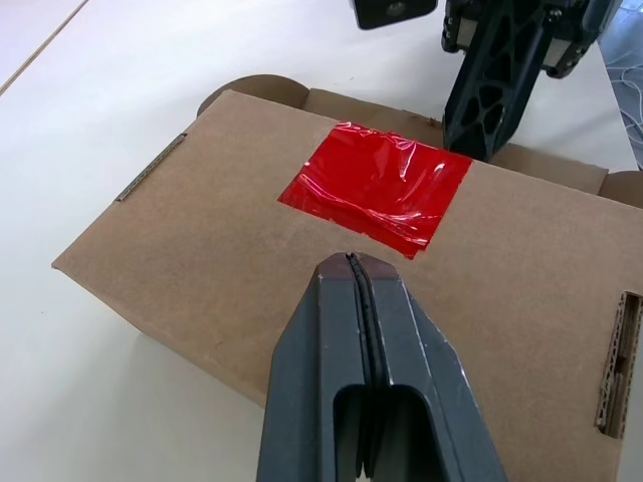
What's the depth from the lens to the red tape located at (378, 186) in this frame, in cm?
12.0

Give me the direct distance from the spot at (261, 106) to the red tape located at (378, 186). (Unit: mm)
59

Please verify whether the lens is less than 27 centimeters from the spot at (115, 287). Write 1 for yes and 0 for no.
1

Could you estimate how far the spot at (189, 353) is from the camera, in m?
0.096

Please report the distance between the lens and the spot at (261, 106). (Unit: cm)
14.8

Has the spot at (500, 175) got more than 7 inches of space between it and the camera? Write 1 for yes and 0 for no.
0

